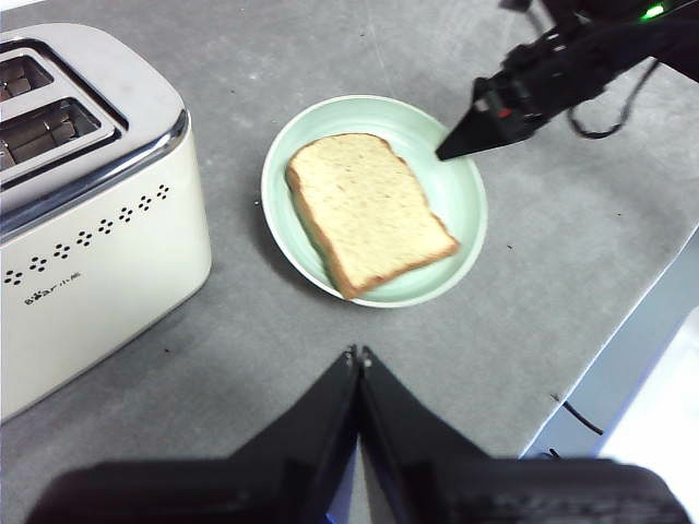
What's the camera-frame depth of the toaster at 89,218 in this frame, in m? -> That's 0.276 m.
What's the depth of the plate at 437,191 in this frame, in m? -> That's 0.506 m.
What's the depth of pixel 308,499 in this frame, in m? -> That's 0.069 m.
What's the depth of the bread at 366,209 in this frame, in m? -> That's 0.458 m.
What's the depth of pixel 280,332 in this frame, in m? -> That's 0.422 m.
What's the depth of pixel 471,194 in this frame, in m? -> That's 0.492 m.
